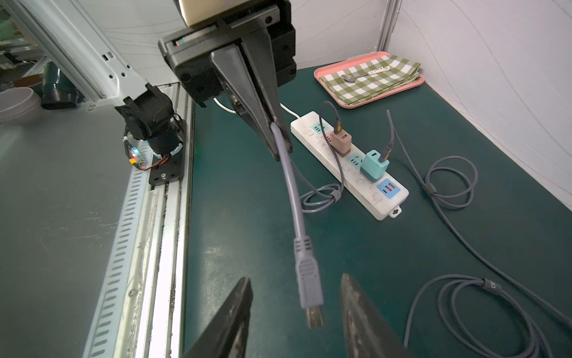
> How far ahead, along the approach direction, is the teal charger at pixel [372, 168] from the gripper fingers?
29.1 centimetres
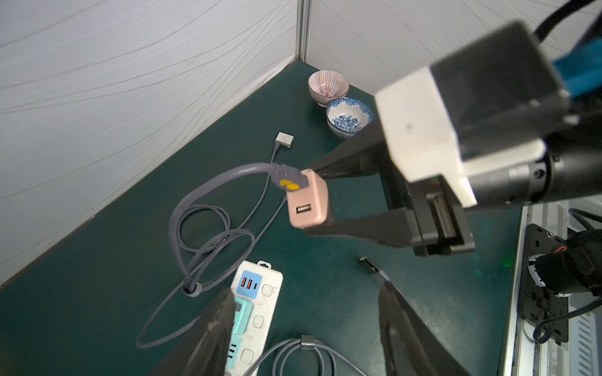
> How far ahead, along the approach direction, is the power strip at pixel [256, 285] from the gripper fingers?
17.7 centimetres
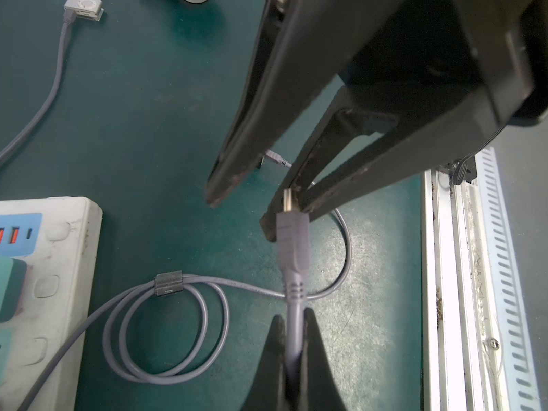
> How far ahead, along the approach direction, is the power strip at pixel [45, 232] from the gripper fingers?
9.8 centimetres
